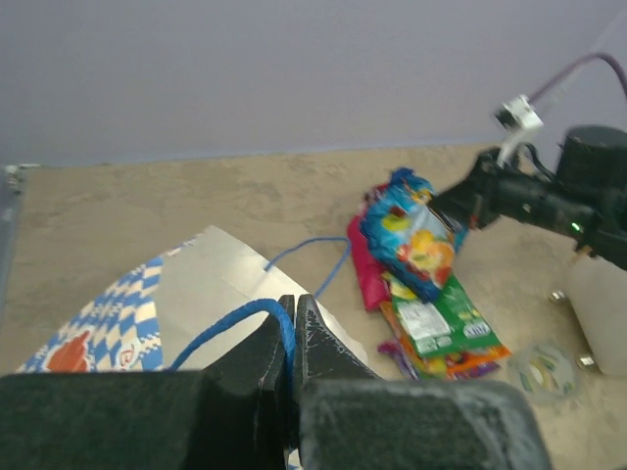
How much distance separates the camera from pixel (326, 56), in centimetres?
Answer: 67.9
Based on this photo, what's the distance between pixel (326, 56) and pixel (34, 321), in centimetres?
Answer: 62.8
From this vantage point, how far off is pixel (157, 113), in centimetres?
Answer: 68.0
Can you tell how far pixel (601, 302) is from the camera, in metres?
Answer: 0.588
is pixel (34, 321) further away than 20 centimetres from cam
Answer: Yes
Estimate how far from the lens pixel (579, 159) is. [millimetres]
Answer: 383
